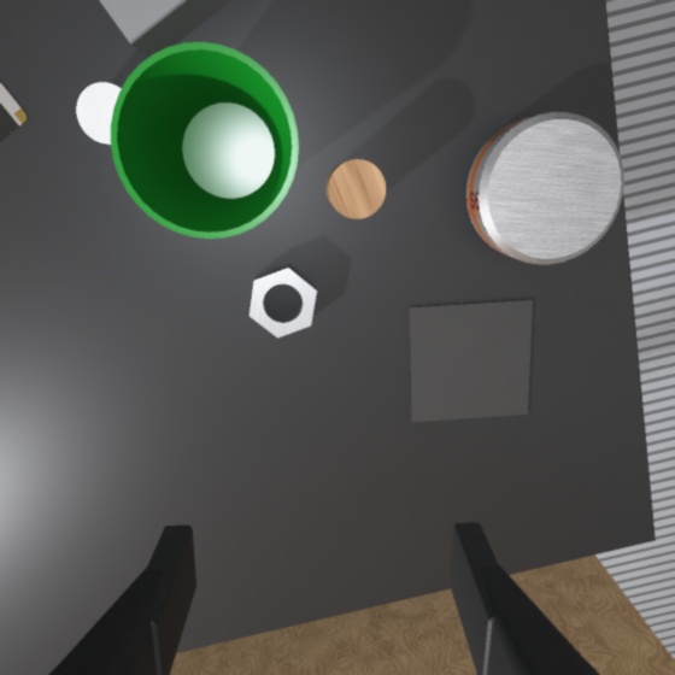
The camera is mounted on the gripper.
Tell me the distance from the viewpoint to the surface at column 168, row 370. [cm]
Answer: 37.6
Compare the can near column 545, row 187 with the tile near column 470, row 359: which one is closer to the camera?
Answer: can
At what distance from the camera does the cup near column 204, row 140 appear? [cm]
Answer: 33.4
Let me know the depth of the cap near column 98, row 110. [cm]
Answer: 30.9
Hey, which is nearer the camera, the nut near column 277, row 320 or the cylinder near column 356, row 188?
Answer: cylinder
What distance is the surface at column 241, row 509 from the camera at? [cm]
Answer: 40.8
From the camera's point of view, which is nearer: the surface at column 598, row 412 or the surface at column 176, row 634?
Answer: surface at column 176, row 634
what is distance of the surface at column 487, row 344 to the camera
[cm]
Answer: 38.0
